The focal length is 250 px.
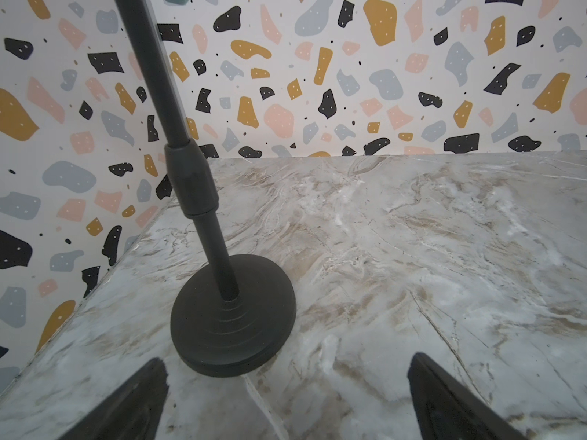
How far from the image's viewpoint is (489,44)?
15.14 inches

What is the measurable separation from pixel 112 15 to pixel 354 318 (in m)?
0.51

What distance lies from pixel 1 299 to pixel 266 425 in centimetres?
28.8

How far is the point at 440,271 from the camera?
0.820 ft

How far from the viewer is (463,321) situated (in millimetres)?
208

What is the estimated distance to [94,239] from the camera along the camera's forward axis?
333mm

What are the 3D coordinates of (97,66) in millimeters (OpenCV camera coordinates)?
(-273, -199, 343)

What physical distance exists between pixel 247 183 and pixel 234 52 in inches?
8.29

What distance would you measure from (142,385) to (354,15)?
0.47 metres

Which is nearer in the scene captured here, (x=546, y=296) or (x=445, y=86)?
(x=546, y=296)

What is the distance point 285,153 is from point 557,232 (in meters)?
0.41

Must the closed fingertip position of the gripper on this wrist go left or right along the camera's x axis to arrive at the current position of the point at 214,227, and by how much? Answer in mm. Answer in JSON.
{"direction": "left", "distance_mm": 52}

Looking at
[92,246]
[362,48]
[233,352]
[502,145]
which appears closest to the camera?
[233,352]

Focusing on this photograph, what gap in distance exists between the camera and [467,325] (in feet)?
0.67

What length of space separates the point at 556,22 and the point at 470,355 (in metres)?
0.45

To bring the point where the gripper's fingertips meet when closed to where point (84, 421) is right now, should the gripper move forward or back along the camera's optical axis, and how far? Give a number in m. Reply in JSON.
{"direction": "back", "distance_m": 0.032}

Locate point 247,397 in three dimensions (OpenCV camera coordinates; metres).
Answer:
(-0.034, 0.122, 0.174)

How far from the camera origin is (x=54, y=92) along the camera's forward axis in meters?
0.29

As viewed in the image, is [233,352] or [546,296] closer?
[233,352]

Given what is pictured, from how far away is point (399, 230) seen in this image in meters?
0.30

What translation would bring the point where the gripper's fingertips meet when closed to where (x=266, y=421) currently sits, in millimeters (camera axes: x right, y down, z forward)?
(-15, 74, 71)

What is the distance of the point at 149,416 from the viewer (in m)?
0.07

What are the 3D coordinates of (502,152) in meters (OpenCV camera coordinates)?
(0.380, -0.114, 0.465)

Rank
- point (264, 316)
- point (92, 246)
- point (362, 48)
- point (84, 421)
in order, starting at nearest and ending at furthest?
point (84, 421), point (264, 316), point (92, 246), point (362, 48)

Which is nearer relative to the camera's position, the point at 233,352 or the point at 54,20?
the point at 233,352

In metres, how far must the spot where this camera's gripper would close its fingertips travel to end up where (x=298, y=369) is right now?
0.11

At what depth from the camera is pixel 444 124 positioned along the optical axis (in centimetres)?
45.2
